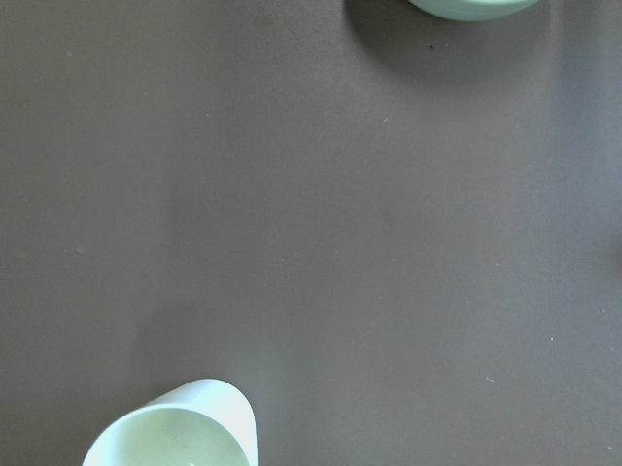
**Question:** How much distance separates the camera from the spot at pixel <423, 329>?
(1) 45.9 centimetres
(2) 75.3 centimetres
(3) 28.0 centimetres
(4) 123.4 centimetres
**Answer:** 3

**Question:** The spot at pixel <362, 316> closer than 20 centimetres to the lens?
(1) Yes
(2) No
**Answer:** 2

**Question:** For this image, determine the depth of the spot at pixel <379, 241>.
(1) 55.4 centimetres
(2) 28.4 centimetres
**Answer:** 2

